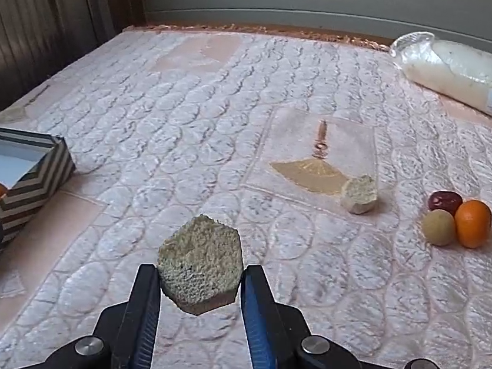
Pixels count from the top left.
Which of the orange @ x=473, y=217 or the hexagonal chunk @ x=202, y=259 could the wrist camera touch with a longer straight move?
the orange

A pointer held at the orange @ x=473, y=217 should indicate the hexagonal chunk. Which way in the image does it aim horizontally, left or right?
left

After rotating the image 360 degrees, does the hexagonal chunk appear to the left of the orange @ x=473, y=217?
yes

With view-space z negative in front of the camera, would the hexagonal chunk or the orange @ x=473, y=217 have a z of smaller magnitude? Answer the orange @ x=473, y=217 or the hexagonal chunk.
the hexagonal chunk

